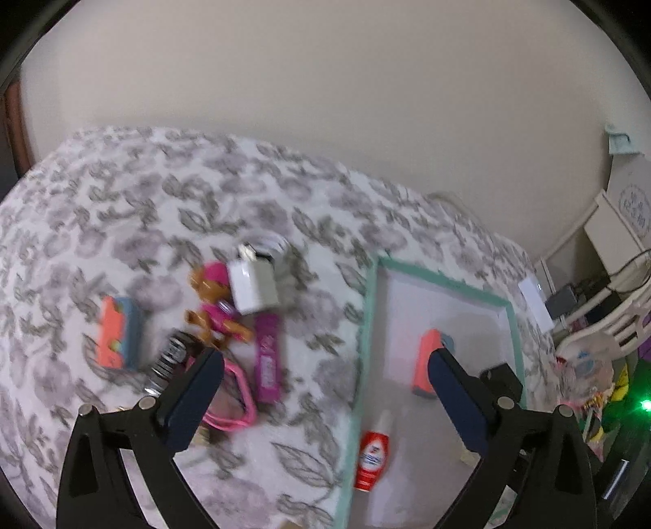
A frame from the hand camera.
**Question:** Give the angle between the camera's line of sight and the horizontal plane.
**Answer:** 51 degrees

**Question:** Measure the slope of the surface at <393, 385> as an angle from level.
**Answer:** 0 degrees

